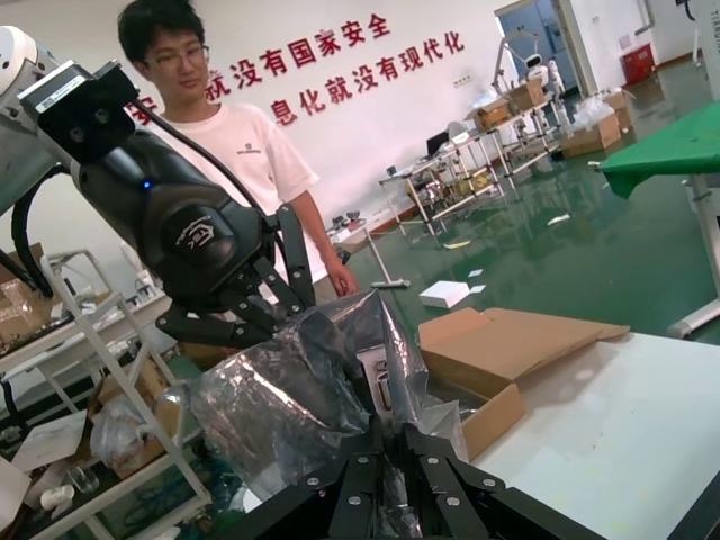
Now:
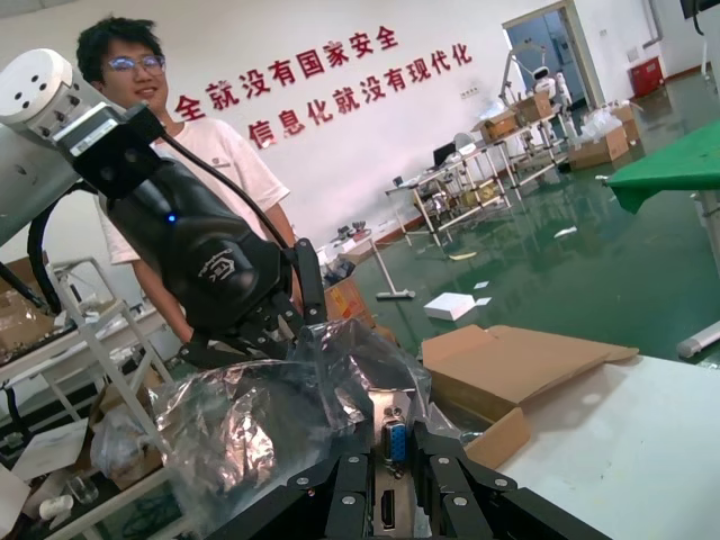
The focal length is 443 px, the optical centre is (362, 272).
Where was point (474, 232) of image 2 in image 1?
[468, 221]
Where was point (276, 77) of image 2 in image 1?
[267, 66]
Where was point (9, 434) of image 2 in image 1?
[6, 429]
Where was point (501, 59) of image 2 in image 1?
[493, 46]
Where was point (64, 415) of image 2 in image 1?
[62, 408]
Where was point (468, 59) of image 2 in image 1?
[461, 47]
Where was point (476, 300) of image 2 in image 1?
[470, 288]
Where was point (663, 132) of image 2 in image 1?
[655, 119]
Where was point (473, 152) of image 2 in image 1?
[466, 141]
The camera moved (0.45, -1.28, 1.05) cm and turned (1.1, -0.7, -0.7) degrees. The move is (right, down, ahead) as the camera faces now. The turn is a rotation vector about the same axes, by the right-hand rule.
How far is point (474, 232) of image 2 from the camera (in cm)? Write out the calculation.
In image 1: (468, 221)
Lens distortion: small
Corrected for the turn = (468, 221) rotated by (-1.1, 0.7, 0.7) degrees = (474, 231)
Shift in y = 231 − 232 = -1 px, too small to triangulate
Estimated depth ≈ 416.4 cm
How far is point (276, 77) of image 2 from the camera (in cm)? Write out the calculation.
In image 1: (267, 66)
Lens distortion: small
Corrected for the turn = (267, 66) rotated by (-1.1, 0.7, 0.7) degrees = (276, 76)
Shift in y = 76 − 77 = -1 px, too small to triangulate
Estimated depth ≈ 484.3 cm
